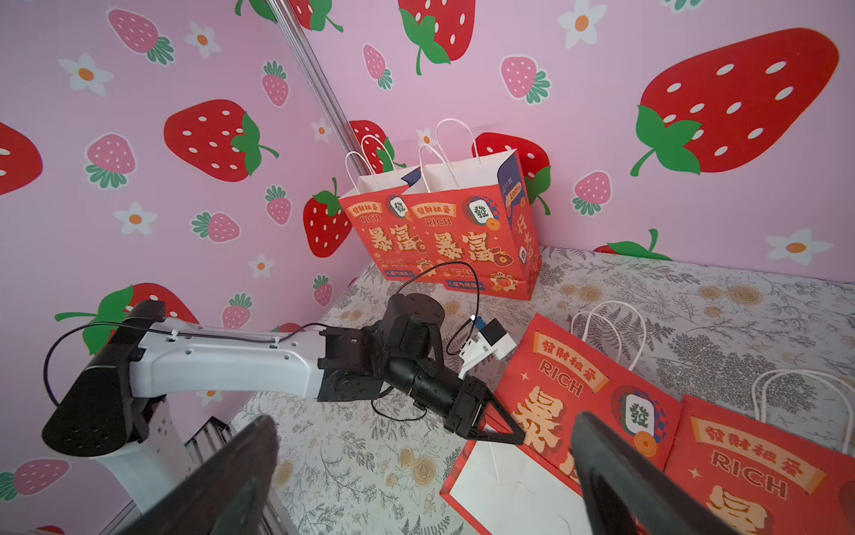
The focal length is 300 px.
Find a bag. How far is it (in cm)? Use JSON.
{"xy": [467, 203], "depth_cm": 53.4}
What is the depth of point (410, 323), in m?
0.41
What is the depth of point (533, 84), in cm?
52.8
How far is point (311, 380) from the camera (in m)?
0.36
